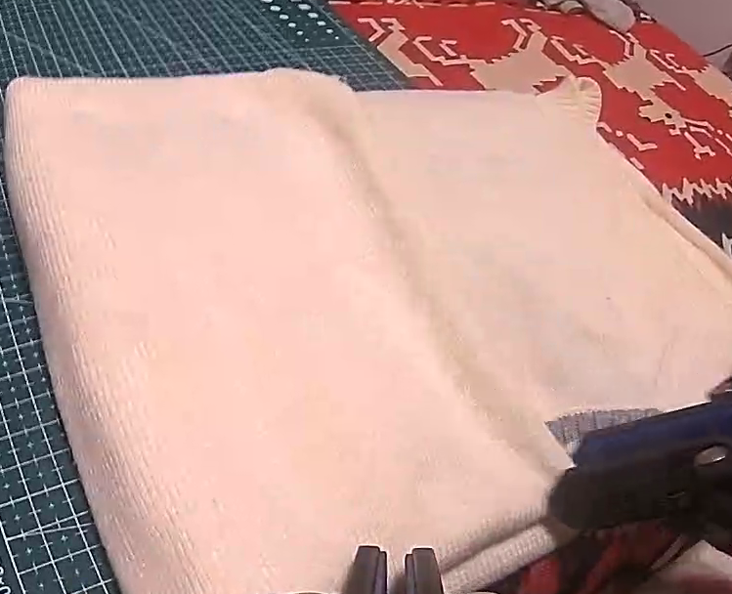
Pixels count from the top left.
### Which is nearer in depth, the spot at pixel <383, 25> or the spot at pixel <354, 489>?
spot at pixel <354, 489>

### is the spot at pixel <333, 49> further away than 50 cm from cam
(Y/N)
N

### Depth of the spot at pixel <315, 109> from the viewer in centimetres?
27.0

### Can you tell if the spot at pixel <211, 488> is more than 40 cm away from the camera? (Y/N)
N

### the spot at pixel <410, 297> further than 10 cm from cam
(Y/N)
Y

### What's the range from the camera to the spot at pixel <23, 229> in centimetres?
20.3

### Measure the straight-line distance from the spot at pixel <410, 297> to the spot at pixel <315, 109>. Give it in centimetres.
9.0

